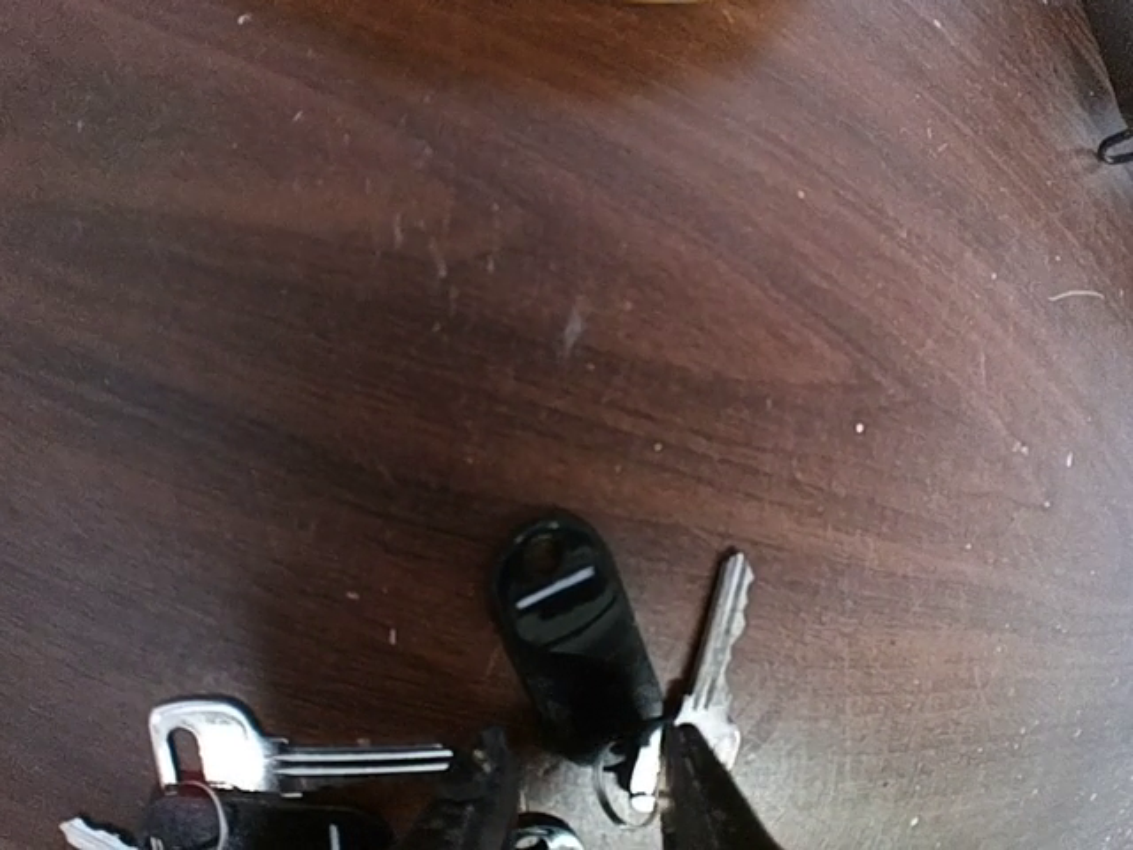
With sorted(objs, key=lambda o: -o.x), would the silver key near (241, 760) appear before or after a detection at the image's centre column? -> after
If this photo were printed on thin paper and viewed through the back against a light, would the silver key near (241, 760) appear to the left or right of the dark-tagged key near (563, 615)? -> right
